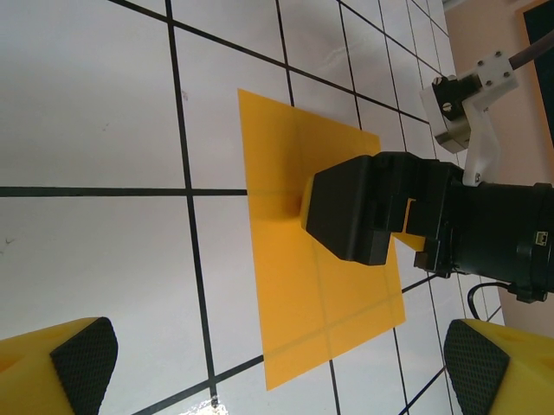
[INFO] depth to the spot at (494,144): 20.8 cm
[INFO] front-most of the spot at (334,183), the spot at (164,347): The spot at (164,347)
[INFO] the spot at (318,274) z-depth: 25.2 cm
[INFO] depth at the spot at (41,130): 14.1 cm
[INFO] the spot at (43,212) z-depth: 13.6 cm
